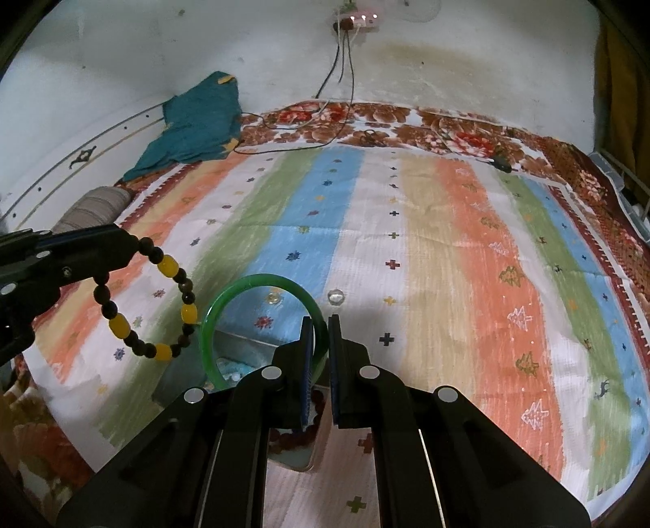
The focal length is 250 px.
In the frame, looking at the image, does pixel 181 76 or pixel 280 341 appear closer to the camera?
pixel 280 341

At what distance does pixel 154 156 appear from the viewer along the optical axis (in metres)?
0.704

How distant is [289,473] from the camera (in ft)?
0.522

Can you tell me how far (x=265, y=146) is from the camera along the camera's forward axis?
2.392ft

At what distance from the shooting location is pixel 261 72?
32.15 inches

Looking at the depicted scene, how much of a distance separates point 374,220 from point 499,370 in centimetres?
29.7

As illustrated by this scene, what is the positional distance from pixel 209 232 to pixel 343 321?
296 millimetres

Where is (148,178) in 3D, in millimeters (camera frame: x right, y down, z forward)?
(-620, -307, 678)

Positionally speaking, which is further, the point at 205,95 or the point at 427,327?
the point at 205,95

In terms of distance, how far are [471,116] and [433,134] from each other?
10.33 inches

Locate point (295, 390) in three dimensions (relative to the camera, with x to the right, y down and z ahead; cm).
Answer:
(-0.9, 4.0, 7.3)

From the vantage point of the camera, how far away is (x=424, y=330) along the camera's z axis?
260 millimetres

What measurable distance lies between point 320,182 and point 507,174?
1.795ft

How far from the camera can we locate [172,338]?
0.867 feet

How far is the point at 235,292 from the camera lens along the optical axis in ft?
0.425

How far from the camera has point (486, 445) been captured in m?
0.044

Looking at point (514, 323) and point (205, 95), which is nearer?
point (514, 323)

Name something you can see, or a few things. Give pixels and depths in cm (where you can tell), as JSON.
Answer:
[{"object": "bangle", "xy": [260, 280]}, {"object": "bed", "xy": [447, 228], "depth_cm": 38.1}, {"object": "box", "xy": [240, 349], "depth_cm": 21.7}, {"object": "bracelet", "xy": [163, 309]}]
